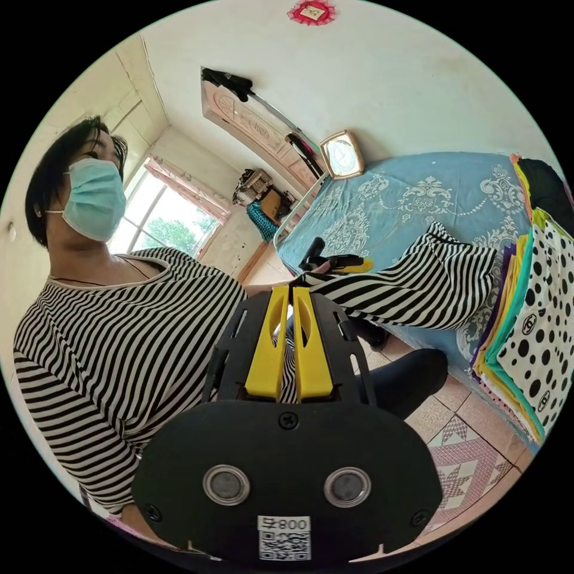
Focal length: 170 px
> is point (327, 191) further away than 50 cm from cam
yes
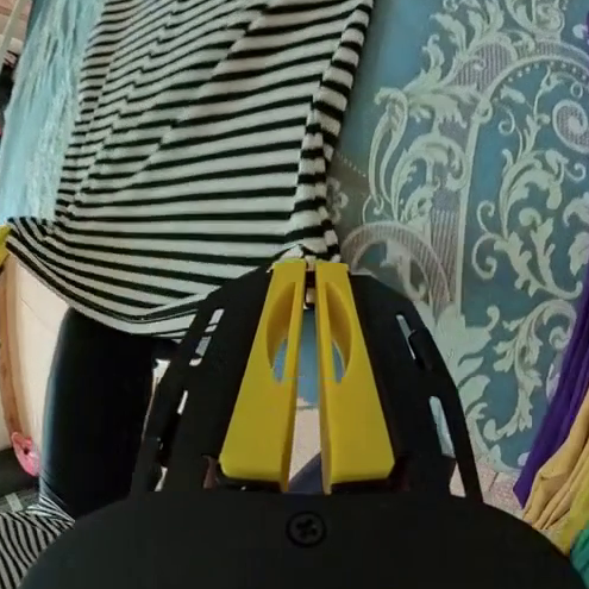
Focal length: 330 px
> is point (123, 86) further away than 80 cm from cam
no
